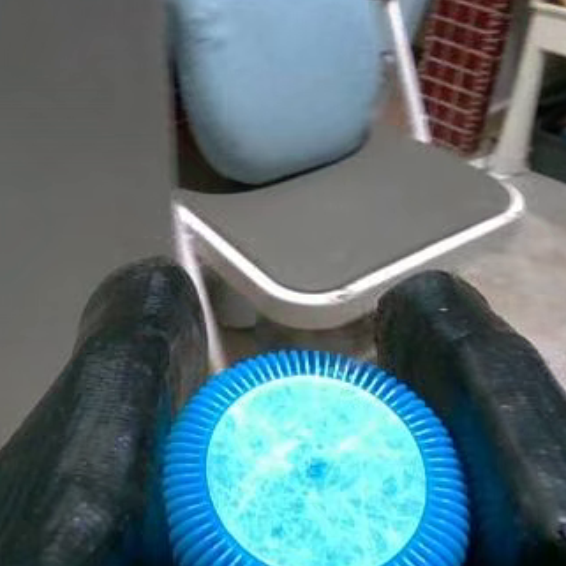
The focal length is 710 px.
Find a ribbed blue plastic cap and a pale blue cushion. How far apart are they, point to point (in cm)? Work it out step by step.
Ribbed blue plastic cap: pixel (316, 494), depth ~ 6.8 cm
Pale blue cushion: pixel (272, 20), depth ~ 86.9 cm
Difference in the image plane ~ 32.0 cm
Depth difference = 86.9 - 6.8 = 80.1 cm
Total distance = sqrt(difference in the image plane**2 + depth difference**2) = sqrt(32.0**2 + 80.1**2) = 86.3 cm
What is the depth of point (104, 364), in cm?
7.1
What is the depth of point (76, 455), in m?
0.060
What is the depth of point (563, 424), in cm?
6.4
